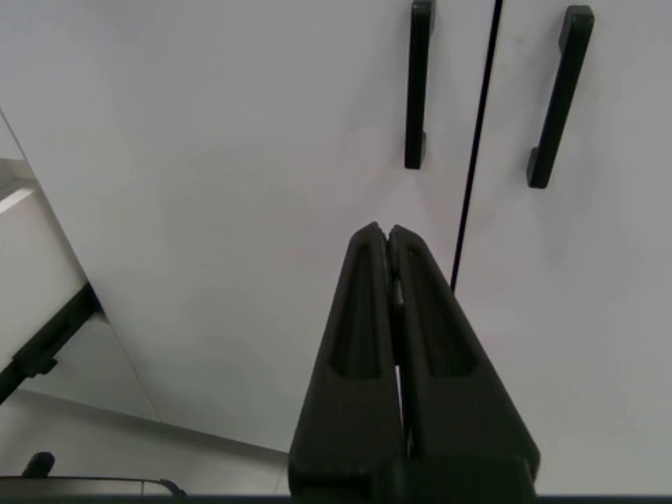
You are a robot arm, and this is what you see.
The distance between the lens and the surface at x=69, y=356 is 62.6cm.
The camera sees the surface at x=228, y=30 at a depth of 28.6cm.
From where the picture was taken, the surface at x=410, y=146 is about 27.3cm away.
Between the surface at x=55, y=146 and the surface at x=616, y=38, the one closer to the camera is the surface at x=616, y=38.
